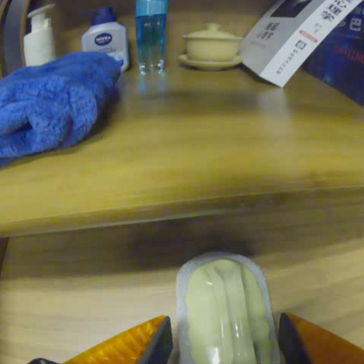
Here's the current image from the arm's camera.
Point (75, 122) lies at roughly 6 inches from the camera.
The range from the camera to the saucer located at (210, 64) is 11 inches.
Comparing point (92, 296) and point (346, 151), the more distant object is point (92, 296).
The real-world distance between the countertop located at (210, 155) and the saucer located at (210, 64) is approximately 8 inches.
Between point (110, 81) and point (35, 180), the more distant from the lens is point (110, 81).
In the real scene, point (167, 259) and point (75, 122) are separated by 6 inches, point to point.
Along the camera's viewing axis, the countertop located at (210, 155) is 6 inches out.
